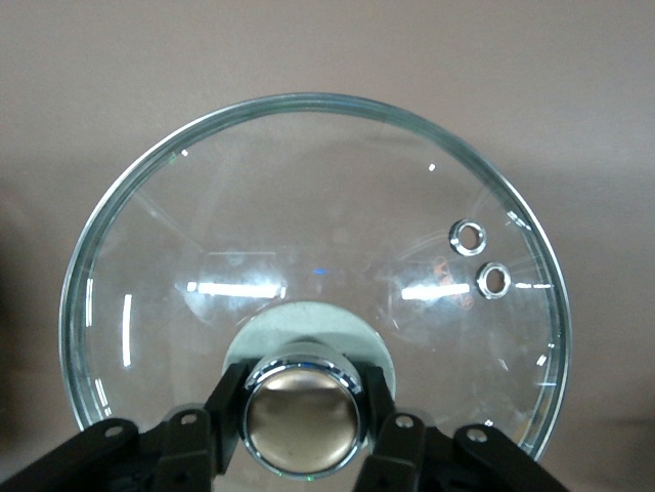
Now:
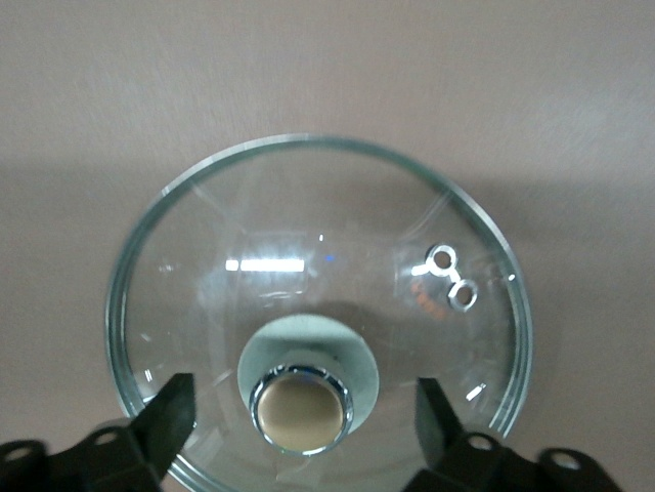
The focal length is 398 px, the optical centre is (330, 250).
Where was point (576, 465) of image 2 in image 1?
on the gripper
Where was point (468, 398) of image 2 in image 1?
hidden
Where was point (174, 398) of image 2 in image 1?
on the gripper
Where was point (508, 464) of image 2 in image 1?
on the gripper
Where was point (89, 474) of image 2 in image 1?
on the gripper
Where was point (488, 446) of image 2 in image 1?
on the gripper
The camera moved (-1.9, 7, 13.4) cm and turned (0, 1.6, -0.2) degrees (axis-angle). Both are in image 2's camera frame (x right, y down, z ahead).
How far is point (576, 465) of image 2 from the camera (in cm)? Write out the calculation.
In image 1: it moves with the camera, so can't triangulate
Depth by eye: about 9.5 cm
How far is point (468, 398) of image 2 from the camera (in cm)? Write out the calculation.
In image 1: hidden, so can't triangulate
Depth by eye: about 23.0 cm
